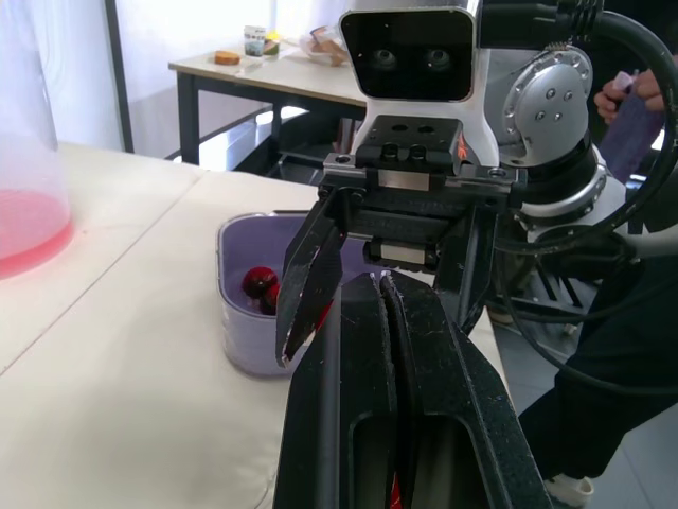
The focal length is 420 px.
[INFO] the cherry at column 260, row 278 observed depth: 0.369 meters
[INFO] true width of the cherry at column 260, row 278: 0.030 meters
